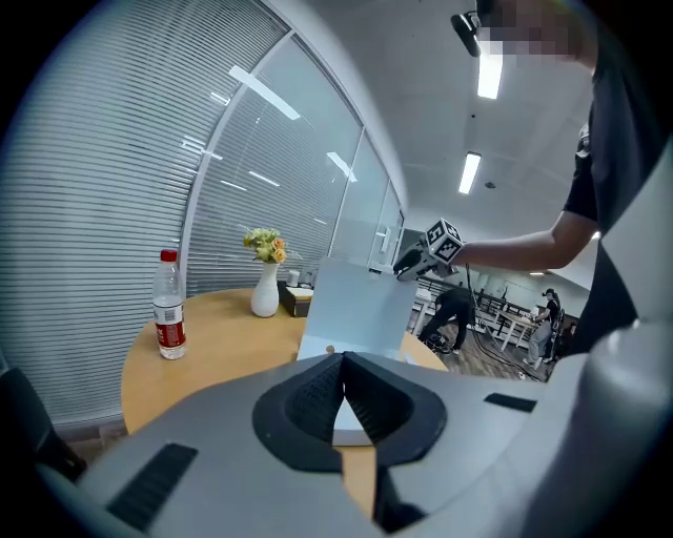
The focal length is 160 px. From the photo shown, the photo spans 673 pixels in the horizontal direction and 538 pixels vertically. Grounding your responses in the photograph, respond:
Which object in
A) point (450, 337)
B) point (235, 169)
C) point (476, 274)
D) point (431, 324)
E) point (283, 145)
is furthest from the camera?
point (476, 274)

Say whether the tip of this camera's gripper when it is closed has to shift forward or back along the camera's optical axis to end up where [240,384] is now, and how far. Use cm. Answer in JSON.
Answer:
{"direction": "back", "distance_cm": 5.0}

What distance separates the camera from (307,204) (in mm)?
1081

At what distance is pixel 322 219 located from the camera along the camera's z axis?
1263mm

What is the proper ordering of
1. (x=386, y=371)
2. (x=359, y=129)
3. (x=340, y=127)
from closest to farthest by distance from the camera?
(x=386, y=371)
(x=340, y=127)
(x=359, y=129)

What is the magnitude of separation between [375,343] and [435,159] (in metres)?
3.525

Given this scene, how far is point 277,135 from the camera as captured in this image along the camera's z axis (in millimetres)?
707

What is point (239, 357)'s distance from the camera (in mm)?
316

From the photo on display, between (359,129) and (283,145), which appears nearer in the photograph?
(283,145)

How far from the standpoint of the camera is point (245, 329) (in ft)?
1.426

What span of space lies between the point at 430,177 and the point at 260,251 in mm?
3883

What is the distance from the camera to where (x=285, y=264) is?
1.068 m

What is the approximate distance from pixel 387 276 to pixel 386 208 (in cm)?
238.3

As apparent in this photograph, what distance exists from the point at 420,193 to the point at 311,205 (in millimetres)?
3816

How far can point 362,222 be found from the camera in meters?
1.876

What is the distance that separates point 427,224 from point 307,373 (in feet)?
14.786

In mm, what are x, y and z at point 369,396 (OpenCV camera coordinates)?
(17, 71, 75)

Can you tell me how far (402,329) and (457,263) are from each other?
26.5 centimetres

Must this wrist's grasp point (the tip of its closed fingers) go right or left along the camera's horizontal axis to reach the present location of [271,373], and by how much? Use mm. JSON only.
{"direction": "left", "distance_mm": 45}

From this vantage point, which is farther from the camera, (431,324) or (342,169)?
(431,324)

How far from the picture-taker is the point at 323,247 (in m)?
1.383

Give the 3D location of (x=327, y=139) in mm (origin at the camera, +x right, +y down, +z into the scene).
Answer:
(-91, -1011, 1019)

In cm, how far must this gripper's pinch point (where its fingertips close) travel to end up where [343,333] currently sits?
37.4

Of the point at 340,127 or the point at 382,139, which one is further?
the point at 382,139

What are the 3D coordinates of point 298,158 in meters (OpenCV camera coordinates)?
(-0.265, -0.722, 0.881)

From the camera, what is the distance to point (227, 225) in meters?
0.677

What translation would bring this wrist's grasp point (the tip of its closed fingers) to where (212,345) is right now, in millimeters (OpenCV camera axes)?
(-327, 137, 208)
